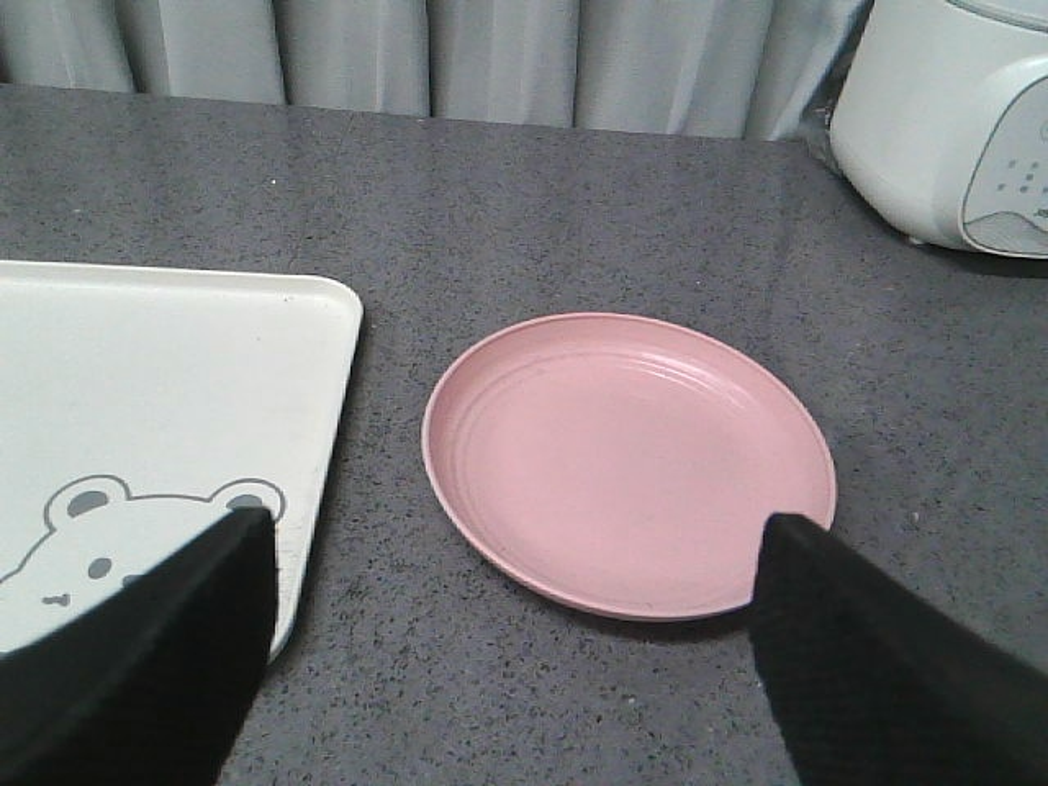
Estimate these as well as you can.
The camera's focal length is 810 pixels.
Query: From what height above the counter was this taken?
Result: It's 30.4 cm up.
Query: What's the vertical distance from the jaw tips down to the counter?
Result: The drop is 20.3 cm.
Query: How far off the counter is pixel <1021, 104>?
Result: It's 12.8 cm up.
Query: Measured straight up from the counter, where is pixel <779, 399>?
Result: It's 2.7 cm up.
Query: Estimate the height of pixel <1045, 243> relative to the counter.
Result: Its height is 3.3 cm.
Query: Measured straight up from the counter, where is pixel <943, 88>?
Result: Its height is 12.0 cm.
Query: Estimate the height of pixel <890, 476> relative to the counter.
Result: Its height is 0.0 cm.
